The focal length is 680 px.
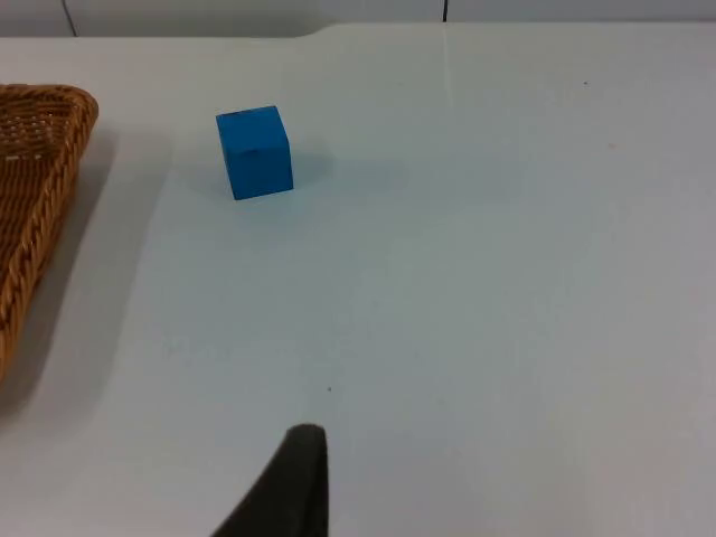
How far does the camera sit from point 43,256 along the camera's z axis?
473mm

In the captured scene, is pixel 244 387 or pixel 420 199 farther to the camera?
pixel 420 199

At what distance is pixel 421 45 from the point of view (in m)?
0.704

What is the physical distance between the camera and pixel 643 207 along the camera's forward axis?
1.807 ft

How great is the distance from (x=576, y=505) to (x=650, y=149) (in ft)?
1.125

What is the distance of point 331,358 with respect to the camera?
0.459 m

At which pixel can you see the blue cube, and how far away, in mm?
(254, 152), 528 mm

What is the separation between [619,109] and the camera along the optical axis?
634 millimetres

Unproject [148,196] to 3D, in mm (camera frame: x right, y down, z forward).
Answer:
(-171, -75, 563)

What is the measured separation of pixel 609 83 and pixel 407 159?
0.226 m

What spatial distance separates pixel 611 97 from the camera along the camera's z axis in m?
0.644

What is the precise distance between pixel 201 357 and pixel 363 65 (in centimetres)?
36.6

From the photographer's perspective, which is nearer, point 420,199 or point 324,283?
point 324,283

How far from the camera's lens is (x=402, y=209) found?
551 mm

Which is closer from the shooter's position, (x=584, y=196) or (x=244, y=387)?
(x=244, y=387)

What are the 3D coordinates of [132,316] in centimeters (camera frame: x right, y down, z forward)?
(-15.8, 2.0, 48.4)

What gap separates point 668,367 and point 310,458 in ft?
1.352

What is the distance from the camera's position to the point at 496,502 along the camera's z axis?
394mm
